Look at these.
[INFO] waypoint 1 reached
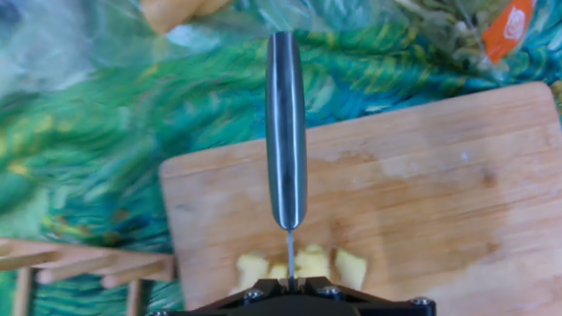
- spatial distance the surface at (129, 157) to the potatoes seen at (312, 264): 17.8 cm
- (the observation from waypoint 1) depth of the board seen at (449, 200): 35.8 cm
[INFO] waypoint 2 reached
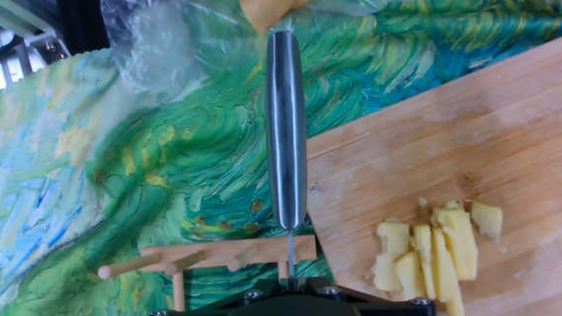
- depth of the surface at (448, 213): 35.3 cm
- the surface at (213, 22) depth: 41.0 cm
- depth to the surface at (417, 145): 38.0 cm
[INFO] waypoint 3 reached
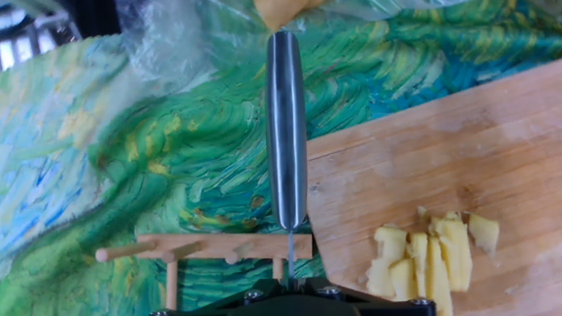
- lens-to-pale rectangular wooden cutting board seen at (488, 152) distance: 37.7 cm
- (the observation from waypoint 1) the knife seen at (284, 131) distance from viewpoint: 16.7 cm
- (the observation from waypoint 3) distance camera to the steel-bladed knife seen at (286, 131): 16.9 cm
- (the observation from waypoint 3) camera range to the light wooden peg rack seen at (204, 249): 38.5 cm
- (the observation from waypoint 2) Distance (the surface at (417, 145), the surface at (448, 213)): 6.4 cm
